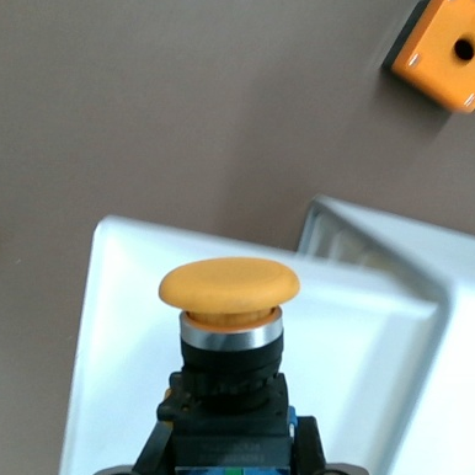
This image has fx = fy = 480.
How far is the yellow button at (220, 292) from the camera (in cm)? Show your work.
Real size ≈ 3.7 cm
Edge pixels: (159, 292), (297, 292)
Size in the image = 297 − 159 = 138 px
Depth = focal length × real size / size in the image = 480 × 3.7 / 138 = 12.9 cm
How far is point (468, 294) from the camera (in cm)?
22.7
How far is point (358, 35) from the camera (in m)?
0.442
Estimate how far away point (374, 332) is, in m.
0.244
